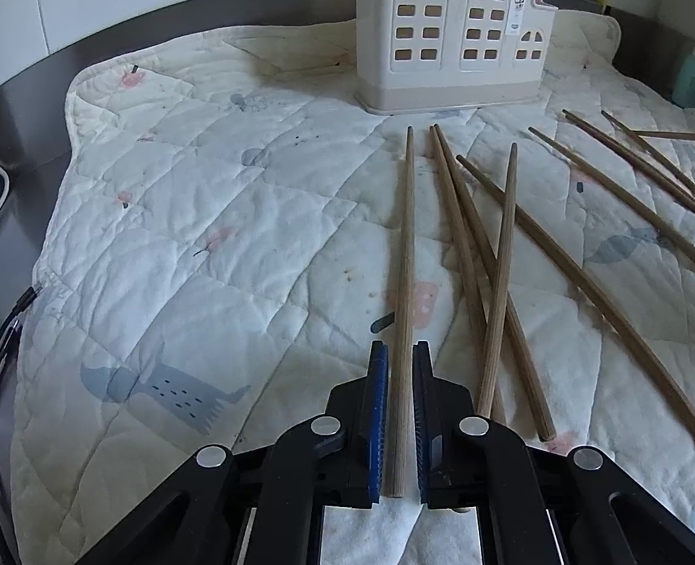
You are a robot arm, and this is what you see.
Operator: Measure the straight-line distance from the spot at (297, 174) to the spot at (530, 335).
Options: 173mm | 318mm
Robot: 173mm
Operator: Estimate, in the real 3D scene, the distance from the spot at (614, 272) to the spot at (476, 63).
Options: 116mm | 216mm | 63mm | 34mm
Robot: 216mm
Operator: Out of the spot at (400, 107) and the spot at (614, 272), which one is the farther away?
Options: the spot at (614, 272) | the spot at (400, 107)
Robot: the spot at (400, 107)
Operator: I'm trying to tell which is farther from the camera, the spot at (297, 174) or the spot at (676, 503).
Options: the spot at (297, 174) | the spot at (676, 503)
Robot: the spot at (297, 174)
